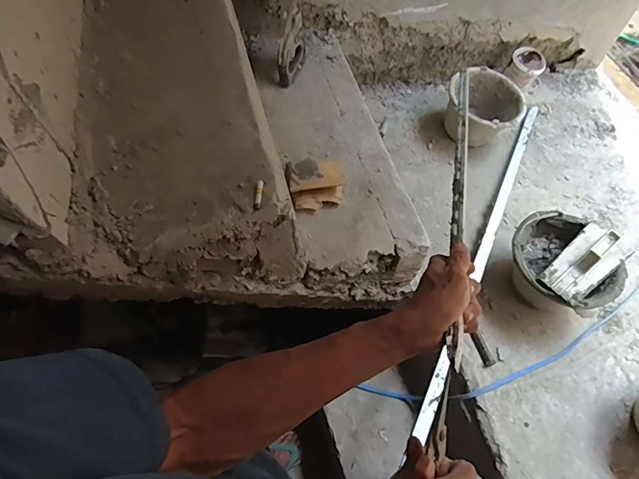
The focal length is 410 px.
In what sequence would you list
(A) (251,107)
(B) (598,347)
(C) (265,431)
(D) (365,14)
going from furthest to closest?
(D) (365,14)
(B) (598,347)
(A) (251,107)
(C) (265,431)

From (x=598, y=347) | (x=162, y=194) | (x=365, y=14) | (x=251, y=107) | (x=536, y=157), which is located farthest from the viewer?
(x=536, y=157)

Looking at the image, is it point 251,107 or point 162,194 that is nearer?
point 162,194

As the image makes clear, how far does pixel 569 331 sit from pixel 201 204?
97.6cm

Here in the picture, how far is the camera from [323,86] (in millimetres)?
1120

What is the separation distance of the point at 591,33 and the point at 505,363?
1.233m

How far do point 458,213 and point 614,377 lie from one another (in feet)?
2.711

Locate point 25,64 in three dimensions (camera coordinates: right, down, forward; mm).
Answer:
(-388, -231, 560)

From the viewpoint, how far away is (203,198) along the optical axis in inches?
26.04

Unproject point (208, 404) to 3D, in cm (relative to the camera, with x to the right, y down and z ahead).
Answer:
(-9.3, 14.0, 35.4)

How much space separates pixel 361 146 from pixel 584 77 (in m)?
1.122

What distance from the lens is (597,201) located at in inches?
50.12

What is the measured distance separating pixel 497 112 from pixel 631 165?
47.7 cm

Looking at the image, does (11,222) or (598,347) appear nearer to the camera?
(11,222)

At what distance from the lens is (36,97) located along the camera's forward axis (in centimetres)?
56.7

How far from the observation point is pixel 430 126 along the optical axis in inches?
55.67

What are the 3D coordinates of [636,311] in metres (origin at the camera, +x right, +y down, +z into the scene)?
(0.857, 0.194, 1.095)

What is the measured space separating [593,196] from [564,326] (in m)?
0.474

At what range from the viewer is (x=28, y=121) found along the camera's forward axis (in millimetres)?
526

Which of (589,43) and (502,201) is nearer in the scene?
(502,201)

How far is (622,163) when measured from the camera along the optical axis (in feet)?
4.420

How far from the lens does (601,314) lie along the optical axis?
108.4cm

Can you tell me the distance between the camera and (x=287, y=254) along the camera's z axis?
754 mm
